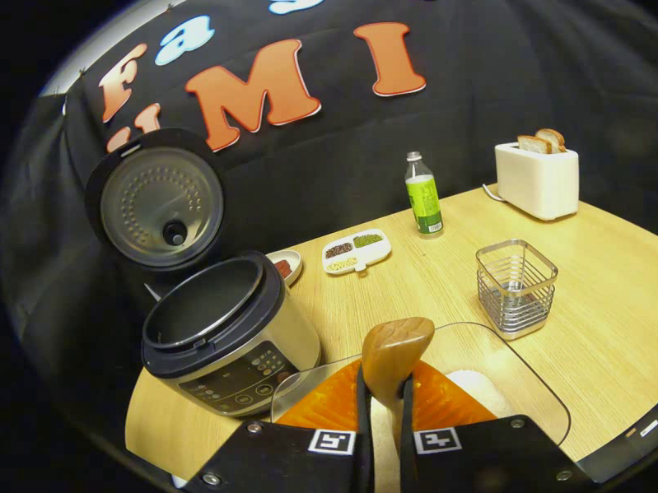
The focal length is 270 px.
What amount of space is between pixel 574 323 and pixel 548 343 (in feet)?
0.178

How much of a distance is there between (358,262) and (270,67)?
0.660 meters

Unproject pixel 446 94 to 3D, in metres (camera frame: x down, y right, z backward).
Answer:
(-0.527, 0.328, -0.609)

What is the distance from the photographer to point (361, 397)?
0.304 feet

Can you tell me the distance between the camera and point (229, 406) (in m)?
0.232

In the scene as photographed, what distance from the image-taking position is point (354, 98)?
25.05 inches

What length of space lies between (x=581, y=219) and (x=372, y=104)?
0.650 metres

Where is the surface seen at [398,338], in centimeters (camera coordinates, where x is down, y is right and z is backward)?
(4.2, 2.6, -9.7)

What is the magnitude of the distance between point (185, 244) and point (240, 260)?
109 mm

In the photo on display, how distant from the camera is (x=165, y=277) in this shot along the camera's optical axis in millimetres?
377

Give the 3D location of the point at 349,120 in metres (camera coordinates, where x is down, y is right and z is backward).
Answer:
(-0.405, 0.043, -0.670)

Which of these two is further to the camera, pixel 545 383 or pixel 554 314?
pixel 554 314

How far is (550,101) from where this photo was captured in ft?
1.761

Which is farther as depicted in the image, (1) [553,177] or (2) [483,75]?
(2) [483,75]

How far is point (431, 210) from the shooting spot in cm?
53.3

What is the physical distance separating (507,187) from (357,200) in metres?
0.438

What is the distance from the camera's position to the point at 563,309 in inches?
9.34

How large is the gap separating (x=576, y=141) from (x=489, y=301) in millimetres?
824

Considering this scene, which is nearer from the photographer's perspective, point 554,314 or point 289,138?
point 554,314

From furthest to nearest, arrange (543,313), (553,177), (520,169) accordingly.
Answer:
(520,169) > (553,177) > (543,313)

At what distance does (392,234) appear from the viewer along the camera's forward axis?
0.659 m

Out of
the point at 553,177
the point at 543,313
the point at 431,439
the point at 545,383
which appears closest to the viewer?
the point at 431,439

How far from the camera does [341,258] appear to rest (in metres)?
0.600
